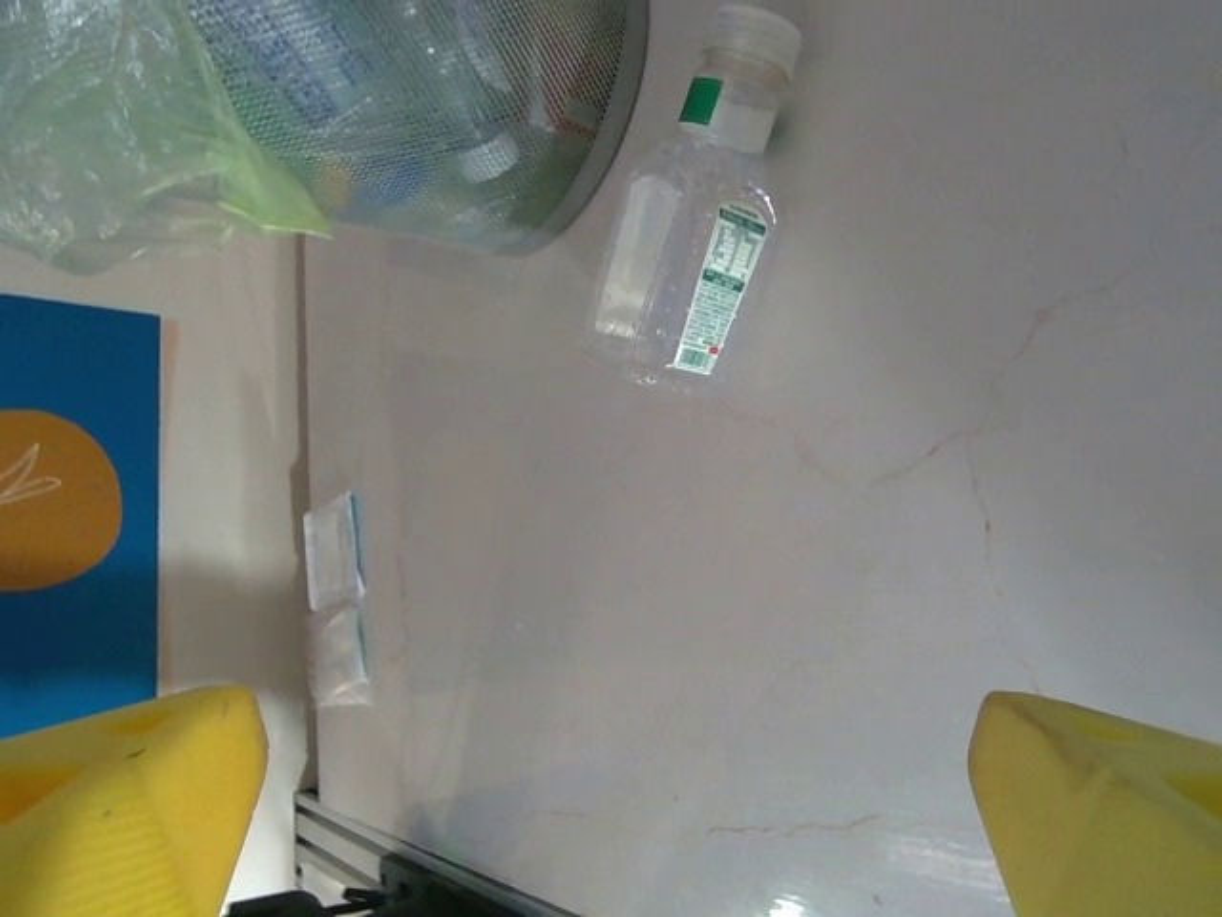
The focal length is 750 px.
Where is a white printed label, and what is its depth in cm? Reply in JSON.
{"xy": [739, 230], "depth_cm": 32.5}
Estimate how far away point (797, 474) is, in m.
0.328
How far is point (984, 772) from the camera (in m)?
0.092
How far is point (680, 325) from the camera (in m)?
0.329
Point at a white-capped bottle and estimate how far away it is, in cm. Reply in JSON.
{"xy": [694, 243], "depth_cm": 32.1}
